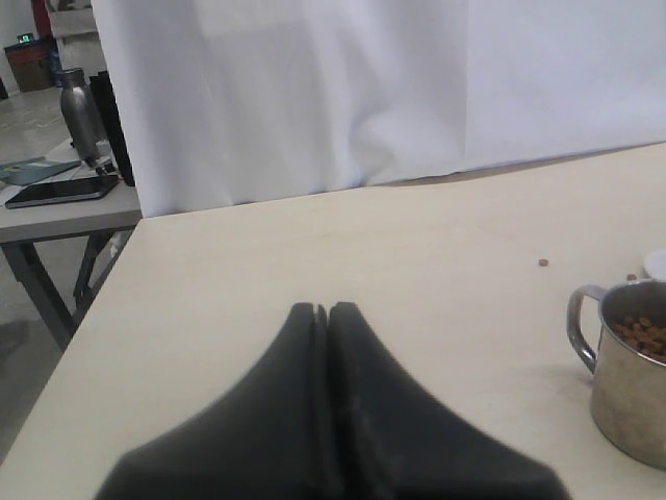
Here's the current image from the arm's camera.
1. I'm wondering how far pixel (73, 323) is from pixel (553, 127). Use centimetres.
About 102.0 cm.
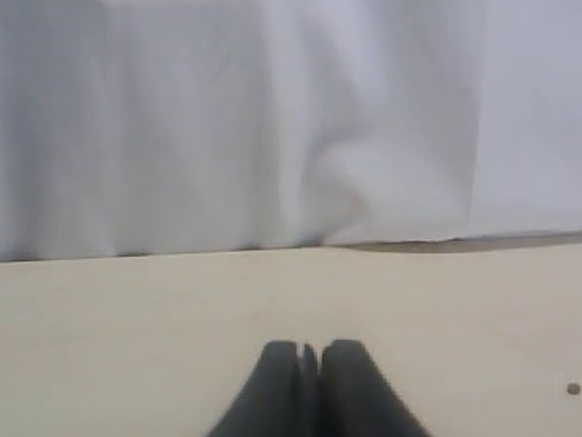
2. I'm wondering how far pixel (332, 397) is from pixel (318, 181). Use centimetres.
About 57.2 cm.
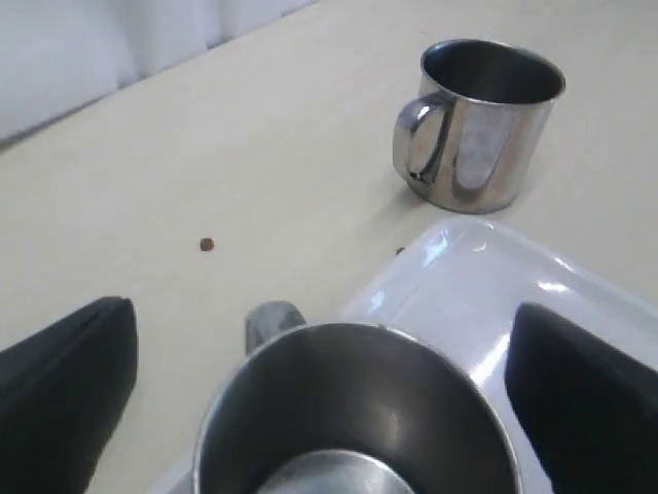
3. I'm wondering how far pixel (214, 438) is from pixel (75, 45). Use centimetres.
About 31.1 cm.
